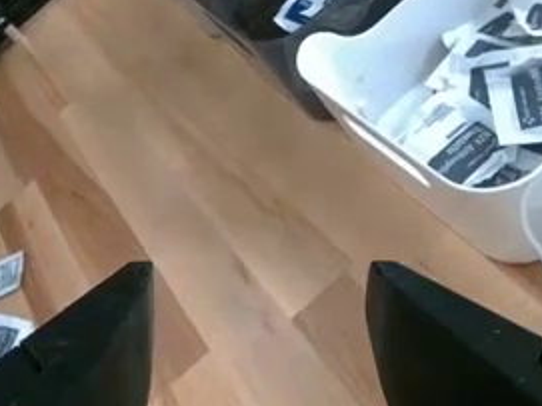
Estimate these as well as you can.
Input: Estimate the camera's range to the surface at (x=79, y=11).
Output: About 60.1cm
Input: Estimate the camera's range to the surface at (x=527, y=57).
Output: About 31.9cm
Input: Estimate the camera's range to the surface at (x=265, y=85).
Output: About 44.1cm
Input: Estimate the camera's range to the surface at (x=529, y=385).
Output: About 6.7cm
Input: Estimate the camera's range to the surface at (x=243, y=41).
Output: About 36.2cm
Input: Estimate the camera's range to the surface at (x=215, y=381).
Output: About 34.1cm
